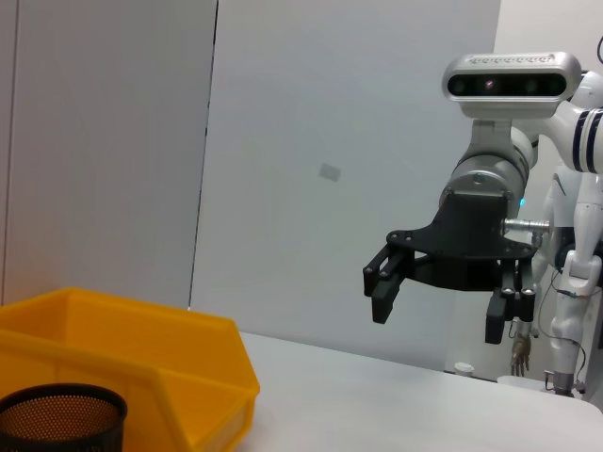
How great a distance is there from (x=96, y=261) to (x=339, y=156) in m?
0.376

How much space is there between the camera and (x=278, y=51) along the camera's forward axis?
0.835 metres

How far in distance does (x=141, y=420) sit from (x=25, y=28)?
33.4 cm

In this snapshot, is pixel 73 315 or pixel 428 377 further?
pixel 428 377

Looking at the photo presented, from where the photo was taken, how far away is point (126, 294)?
2.350 ft

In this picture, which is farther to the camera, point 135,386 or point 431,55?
point 431,55

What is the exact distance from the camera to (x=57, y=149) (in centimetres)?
54.9

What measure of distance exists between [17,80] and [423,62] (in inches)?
20.82

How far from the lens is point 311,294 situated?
0.873 meters

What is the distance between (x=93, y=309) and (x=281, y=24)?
19.15 inches

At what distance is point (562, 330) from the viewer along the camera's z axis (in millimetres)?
1877

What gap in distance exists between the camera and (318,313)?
875 mm

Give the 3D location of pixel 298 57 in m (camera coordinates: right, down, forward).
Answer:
(0.005, -0.246, 0.832)

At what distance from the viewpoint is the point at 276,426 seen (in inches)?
23.78

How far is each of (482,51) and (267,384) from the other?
52.8cm

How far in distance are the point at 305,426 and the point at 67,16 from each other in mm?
468

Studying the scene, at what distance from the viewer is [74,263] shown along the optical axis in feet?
1.983

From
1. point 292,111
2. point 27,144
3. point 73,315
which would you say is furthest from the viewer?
point 292,111

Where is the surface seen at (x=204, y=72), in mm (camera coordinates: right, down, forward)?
(-130, -226, 832)

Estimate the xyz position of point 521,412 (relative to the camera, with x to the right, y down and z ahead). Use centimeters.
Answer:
(27.9, 22.8, 71.4)

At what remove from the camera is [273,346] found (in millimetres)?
852

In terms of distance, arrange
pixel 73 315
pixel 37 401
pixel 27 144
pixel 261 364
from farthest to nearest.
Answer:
pixel 261 364
pixel 73 315
pixel 27 144
pixel 37 401

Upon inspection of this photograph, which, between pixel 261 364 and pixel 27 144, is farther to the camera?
pixel 261 364
